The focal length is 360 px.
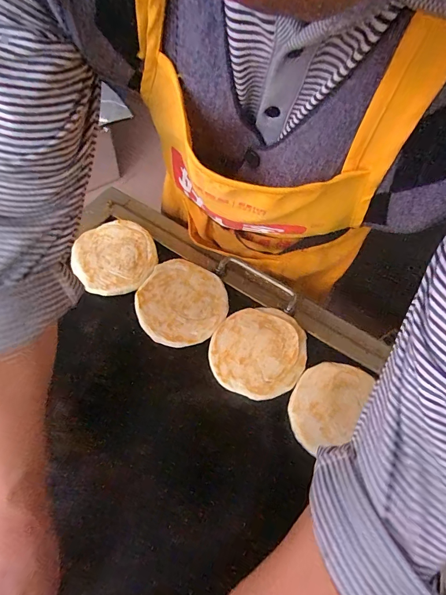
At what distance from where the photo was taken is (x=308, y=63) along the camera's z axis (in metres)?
0.213

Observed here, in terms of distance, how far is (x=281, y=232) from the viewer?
37.4 cm

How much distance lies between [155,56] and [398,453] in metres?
0.322

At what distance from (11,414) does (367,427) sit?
0.934ft

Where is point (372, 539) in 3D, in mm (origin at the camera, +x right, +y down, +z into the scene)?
(95, 153, 224)

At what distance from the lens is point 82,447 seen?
0.464 meters

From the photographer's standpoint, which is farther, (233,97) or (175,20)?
(233,97)

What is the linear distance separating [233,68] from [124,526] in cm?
49.3

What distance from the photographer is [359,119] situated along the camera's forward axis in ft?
0.724

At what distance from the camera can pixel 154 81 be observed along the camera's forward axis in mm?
274

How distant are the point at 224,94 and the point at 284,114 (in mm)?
47

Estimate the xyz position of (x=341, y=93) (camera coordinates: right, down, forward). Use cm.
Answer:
(7.1, -12.2, 21.3)

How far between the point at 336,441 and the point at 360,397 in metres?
0.067

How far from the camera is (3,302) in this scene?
278mm

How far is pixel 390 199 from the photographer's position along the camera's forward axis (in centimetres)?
26.5

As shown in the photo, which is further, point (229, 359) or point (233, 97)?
point (229, 359)

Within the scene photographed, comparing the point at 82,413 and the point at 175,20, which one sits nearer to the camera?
the point at 175,20

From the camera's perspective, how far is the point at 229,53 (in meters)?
0.220

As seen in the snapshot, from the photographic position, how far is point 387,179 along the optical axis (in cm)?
25.1

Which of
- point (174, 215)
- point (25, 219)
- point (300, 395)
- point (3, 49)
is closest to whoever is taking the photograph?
point (3, 49)

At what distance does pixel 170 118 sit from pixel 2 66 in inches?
4.97

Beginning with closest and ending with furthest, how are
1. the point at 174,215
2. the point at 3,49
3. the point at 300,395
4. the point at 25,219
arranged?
the point at 3,49 → the point at 25,219 → the point at 300,395 → the point at 174,215

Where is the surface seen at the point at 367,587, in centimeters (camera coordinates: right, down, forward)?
(9.0, 18.1, 22.1)
